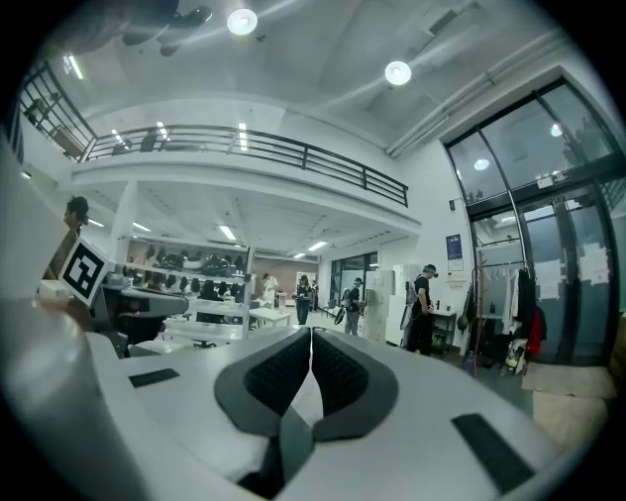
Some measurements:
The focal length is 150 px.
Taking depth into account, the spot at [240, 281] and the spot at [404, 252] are 353cm apart.
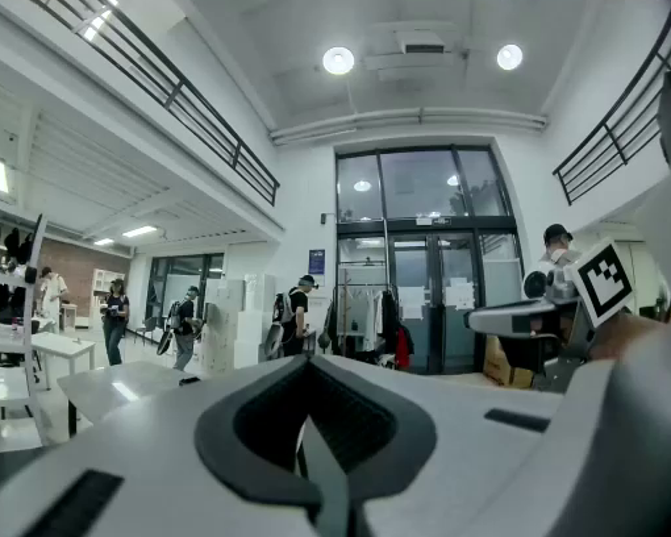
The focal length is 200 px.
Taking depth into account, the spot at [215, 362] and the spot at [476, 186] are 619cm apart.
